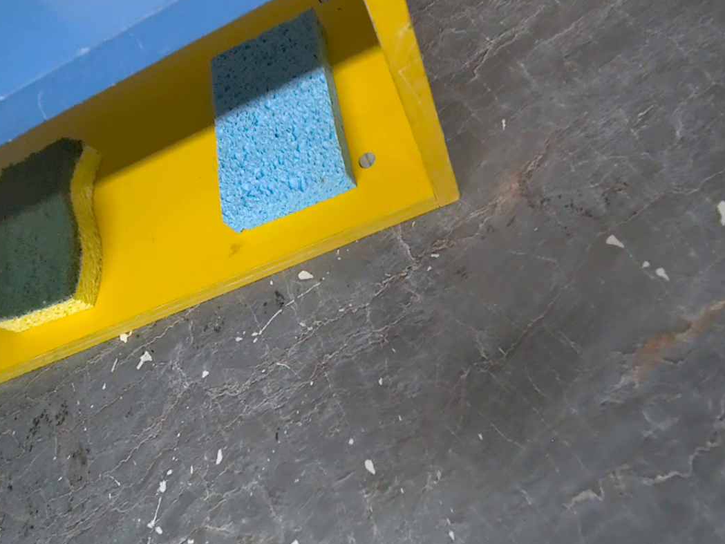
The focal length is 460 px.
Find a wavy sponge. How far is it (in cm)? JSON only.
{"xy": [42, 285], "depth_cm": 27.4}
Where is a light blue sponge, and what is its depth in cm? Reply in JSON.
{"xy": [281, 144], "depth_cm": 26.4}
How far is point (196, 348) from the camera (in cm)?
27.1
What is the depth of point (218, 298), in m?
0.278
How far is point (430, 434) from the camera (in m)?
0.218
